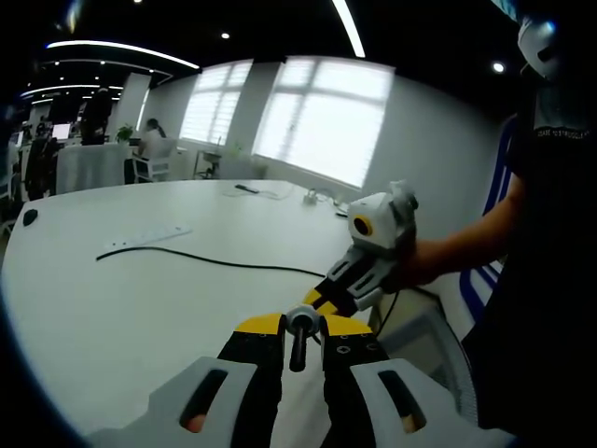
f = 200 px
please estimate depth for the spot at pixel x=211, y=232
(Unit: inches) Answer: 23.8 inches or so.
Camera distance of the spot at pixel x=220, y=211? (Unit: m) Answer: It's 0.803 metres away.
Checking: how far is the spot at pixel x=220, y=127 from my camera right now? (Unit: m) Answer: Looks like 3.174 metres.
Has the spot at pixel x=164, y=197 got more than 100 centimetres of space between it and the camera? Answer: no
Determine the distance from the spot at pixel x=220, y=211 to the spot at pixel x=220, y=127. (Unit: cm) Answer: Somewhere around 319.9 centimetres.
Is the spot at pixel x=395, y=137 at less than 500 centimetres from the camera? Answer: yes
